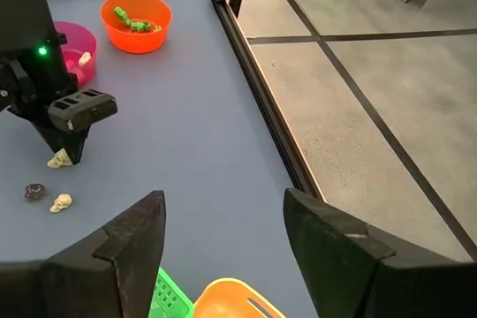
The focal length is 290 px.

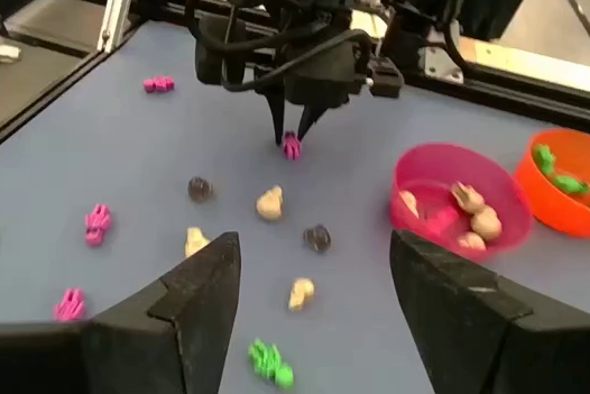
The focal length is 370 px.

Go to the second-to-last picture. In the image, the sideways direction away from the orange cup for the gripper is right.
